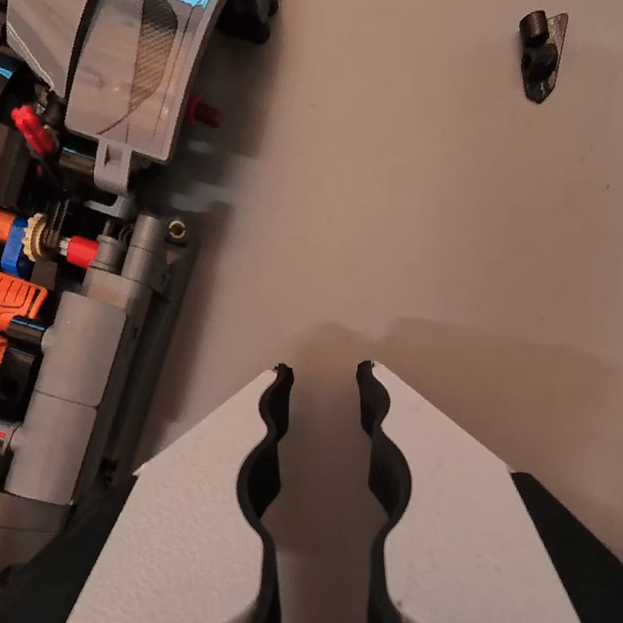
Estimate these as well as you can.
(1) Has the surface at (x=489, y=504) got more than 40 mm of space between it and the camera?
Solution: yes
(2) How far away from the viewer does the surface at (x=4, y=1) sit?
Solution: 14.3 cm
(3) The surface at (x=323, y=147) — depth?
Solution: 17.6 cm
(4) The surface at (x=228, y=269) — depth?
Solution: 17.3 cm
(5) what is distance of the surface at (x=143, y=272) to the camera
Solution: 13.6 cm
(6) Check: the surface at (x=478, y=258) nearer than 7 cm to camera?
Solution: no
